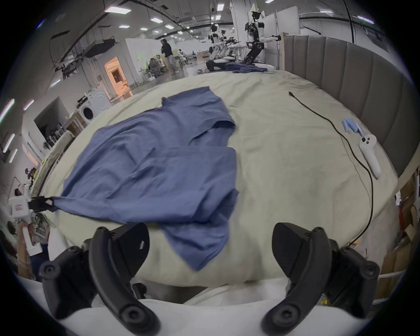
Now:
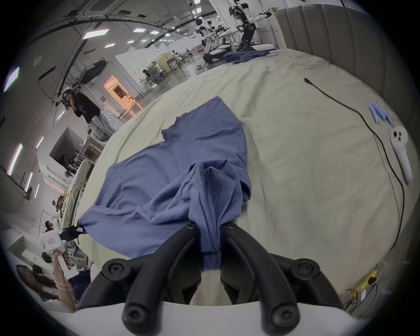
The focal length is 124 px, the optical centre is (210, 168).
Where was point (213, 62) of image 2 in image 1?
[214, 70]
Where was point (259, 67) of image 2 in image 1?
[254, 79]
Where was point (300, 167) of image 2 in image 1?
[271, 142]
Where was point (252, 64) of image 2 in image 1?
[249, 75]
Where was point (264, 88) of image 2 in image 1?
[253, 92]
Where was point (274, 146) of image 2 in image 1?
[252, 127]
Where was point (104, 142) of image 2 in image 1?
[89, 120]
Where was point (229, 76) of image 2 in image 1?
[226, 80]
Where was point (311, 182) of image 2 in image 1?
[281, 152]
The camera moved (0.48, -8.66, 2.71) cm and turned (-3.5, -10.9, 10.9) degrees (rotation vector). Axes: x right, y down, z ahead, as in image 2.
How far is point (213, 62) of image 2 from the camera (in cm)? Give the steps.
Match in image 1: (214, 70)
Lens distortion: too large to triangulate
Depth ~ 280.7 cm
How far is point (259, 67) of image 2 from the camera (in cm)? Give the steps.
Match in image 1: (254, 79)
Lens distortion: too large to triangulate
Depth ~ 42.0 cm
